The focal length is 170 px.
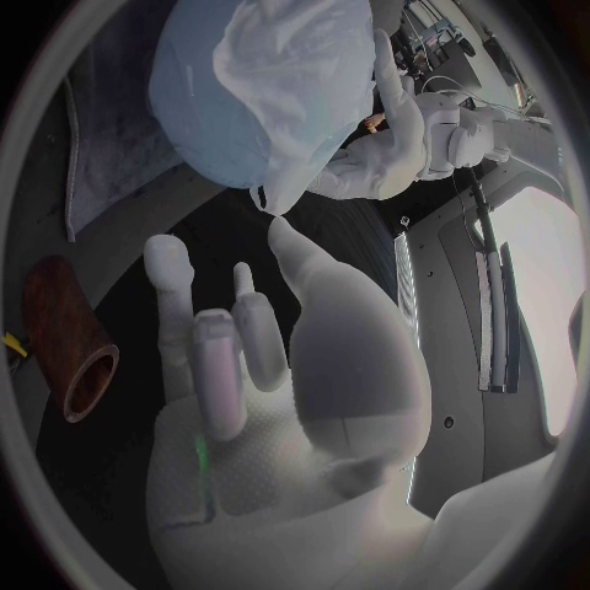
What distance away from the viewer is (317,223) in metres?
1.089

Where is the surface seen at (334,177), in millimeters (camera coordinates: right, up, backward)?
(45, 96, -150)

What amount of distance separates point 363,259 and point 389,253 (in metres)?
0.732

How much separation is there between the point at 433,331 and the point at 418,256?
887 millimetres

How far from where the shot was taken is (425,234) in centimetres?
168.8

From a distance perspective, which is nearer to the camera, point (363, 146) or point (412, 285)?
point (363, 146)

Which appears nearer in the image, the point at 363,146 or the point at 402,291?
the point at 363,146

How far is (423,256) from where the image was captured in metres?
1.600

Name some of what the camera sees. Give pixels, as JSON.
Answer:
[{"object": "brown tube", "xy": [68, 338]}]

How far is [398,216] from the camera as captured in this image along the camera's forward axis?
194.0 cm

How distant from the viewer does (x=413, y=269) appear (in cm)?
165.6

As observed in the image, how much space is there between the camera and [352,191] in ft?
0.524

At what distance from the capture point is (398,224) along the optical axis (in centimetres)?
199.6

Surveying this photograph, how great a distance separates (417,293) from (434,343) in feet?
1.785

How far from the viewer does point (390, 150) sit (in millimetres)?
148

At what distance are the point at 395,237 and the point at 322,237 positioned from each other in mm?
1733

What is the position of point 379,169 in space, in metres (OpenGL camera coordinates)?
(0.100, 0.115, -0.152)
